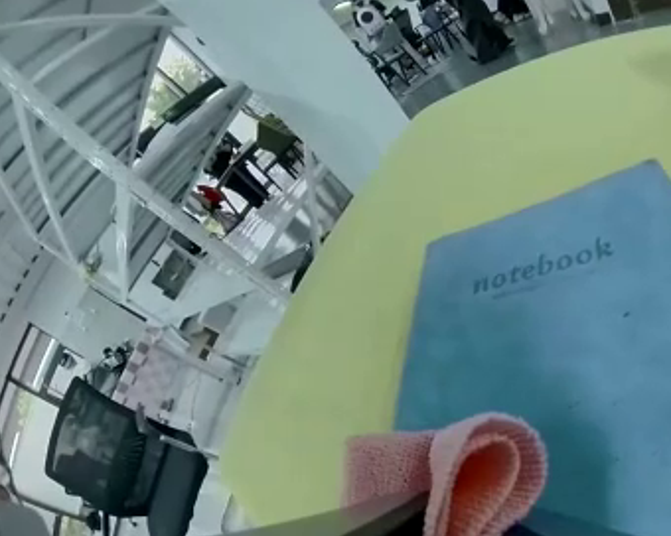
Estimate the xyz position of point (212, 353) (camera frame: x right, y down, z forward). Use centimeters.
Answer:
(-114.3, 71.7, 273.9)

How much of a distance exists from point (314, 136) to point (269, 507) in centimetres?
98.3

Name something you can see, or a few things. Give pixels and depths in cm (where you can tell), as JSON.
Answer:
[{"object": "cloth", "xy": [472, 495]}, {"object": "notebook", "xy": [602, 365], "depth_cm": 7.0}]

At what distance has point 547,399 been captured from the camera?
79mm

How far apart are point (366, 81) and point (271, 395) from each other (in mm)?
982

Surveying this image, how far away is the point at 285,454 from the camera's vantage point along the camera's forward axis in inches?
7.68

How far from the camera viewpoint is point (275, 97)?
0.929m

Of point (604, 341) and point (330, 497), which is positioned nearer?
point (604, 341)

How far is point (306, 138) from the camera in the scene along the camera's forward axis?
3.274 ft

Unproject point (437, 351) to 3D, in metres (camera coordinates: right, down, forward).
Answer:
(0.048, 0.040, 0.135)

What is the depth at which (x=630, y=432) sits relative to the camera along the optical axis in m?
0.050

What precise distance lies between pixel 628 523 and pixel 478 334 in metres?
0.097

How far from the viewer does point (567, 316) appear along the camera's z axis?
0.093 meters

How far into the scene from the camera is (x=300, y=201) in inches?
41.81

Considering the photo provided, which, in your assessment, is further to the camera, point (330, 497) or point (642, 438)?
point (330, 497)

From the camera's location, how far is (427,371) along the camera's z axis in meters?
0.132

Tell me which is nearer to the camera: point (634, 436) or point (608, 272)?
point (634, 436)
